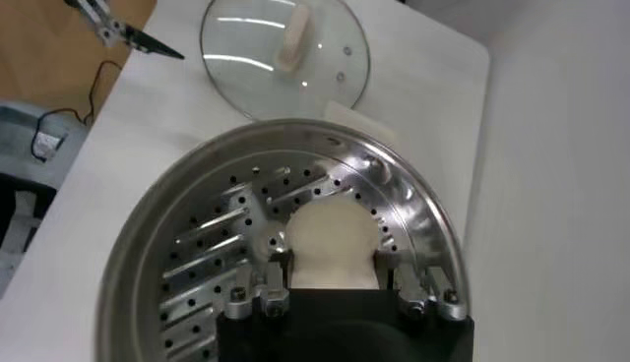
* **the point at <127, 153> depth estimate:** 44.8 centimetres
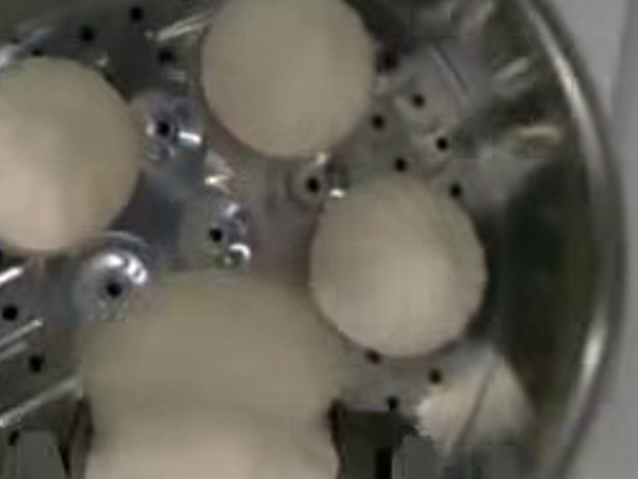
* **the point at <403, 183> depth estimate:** 36.9 centimetres
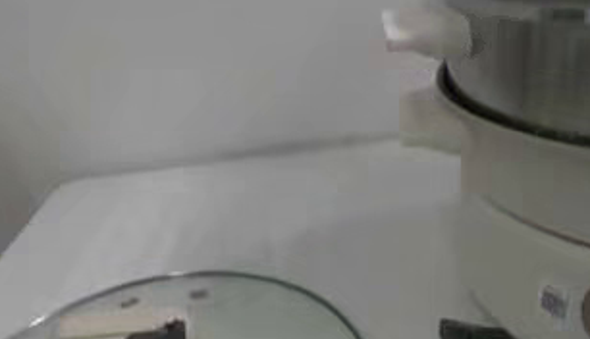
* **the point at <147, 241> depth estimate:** 57.8 centimetres
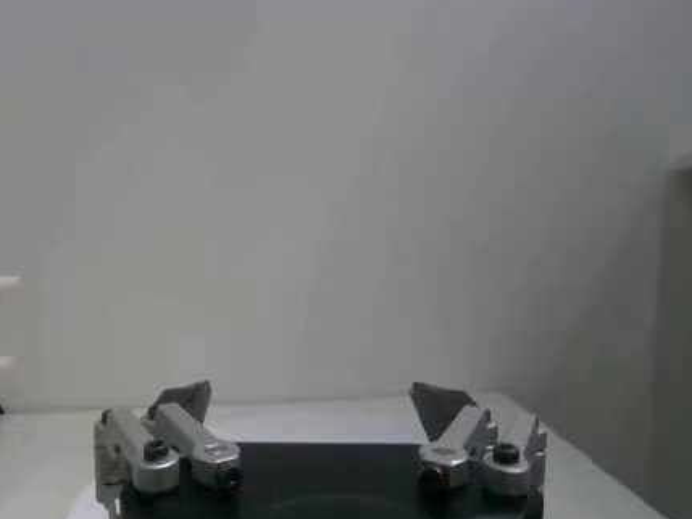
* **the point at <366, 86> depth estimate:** 69.4 centimetres
